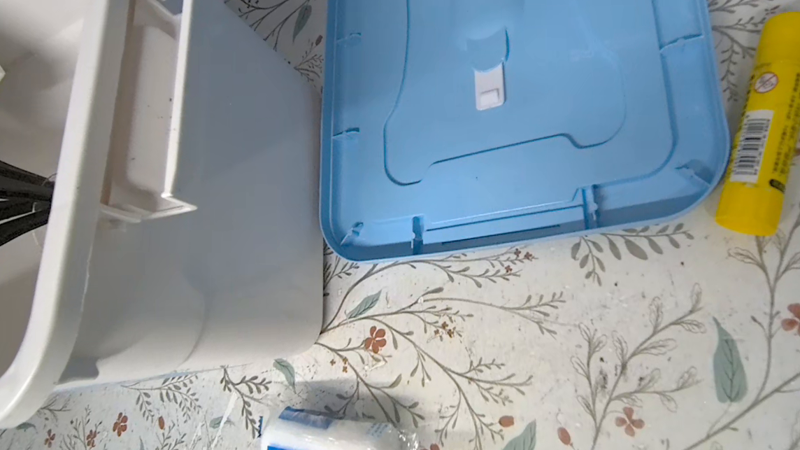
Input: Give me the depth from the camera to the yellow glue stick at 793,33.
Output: 21.6 cm
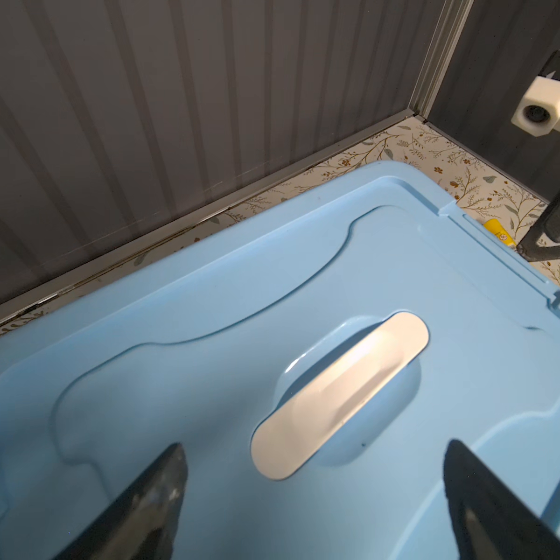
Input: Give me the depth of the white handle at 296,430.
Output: 14.6 cm
